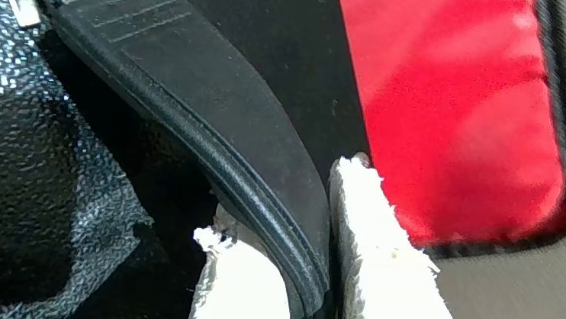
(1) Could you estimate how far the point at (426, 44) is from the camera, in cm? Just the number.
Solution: 29.0
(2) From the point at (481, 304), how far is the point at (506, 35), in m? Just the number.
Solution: 0.195
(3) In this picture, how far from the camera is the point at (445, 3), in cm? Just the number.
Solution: 27.4
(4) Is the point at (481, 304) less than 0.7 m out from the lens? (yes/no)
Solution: Yes.
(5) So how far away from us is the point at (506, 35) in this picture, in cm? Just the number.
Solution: 26.3
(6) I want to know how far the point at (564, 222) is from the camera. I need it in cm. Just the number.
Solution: 28.5
